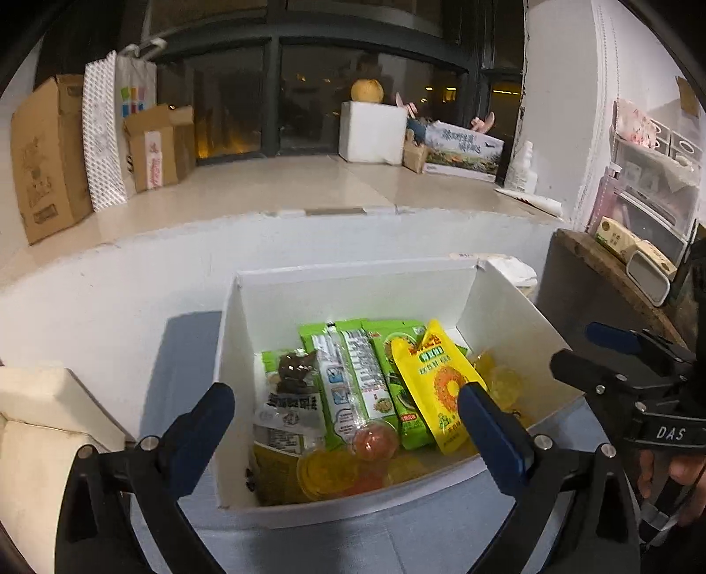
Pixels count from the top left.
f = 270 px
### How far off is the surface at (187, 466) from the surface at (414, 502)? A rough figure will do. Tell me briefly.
0.21 metres

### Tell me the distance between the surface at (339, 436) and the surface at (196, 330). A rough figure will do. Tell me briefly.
About 0.26 metres, straight-line.

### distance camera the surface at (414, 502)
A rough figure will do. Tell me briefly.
Roughly 0.19 metres.

